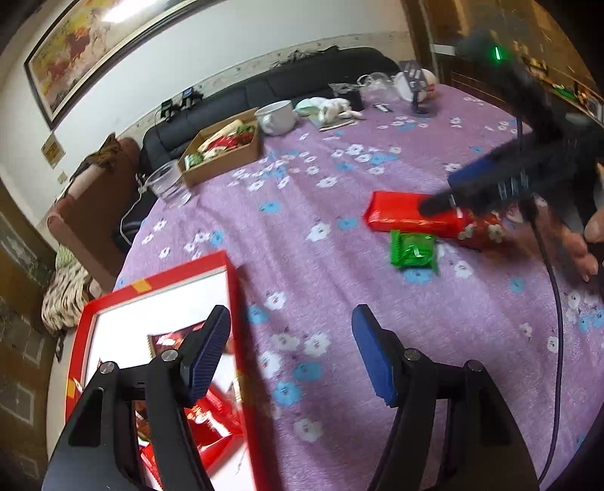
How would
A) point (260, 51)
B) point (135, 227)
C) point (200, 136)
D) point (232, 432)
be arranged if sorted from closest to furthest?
point (232, 432) < point (200, 136) < point (135, 227) < point (260, 51)

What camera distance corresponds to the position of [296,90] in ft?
3.905

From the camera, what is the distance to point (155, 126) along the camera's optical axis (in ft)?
4.181

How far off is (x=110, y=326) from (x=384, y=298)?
334 mm

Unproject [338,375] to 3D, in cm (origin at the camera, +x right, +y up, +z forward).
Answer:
(3.5, -9.1, 14.7)

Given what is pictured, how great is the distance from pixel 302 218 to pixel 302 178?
0.086 metres

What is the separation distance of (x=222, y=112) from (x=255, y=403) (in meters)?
1.498

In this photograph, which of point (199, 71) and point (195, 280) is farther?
point (199, 71)

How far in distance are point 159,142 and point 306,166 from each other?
142.5 cm

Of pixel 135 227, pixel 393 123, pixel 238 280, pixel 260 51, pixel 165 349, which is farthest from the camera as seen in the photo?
pixel 260 51

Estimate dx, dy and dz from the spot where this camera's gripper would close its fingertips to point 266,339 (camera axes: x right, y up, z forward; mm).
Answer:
(-19, -37, 43)

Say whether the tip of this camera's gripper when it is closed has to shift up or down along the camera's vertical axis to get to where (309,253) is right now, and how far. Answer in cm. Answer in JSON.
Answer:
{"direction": "up", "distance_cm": 2.9}

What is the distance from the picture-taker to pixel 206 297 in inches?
8.95

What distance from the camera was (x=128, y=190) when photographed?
1237 mm

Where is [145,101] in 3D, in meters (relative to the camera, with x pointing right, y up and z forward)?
(-1.085, 1.093, 1.230)

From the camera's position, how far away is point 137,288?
0.240 meters

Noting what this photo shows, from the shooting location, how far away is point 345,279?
0.655 ft

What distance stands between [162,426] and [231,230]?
267 mm

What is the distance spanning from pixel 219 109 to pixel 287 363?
1484 millimetres

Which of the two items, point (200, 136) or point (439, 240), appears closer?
point (439, 240)

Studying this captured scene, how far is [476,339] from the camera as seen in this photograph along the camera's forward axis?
0.402 ft

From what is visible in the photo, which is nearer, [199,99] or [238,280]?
[238,280]

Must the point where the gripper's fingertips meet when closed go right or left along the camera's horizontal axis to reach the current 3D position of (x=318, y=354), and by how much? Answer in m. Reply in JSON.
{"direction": "right", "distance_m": 0.022}

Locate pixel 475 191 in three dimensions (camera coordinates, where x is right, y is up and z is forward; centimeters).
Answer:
(10.3, 3.1, 9.6)

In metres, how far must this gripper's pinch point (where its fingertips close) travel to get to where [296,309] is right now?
0.068

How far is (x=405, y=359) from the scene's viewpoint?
0.069m

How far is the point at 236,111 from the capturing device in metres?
1.230
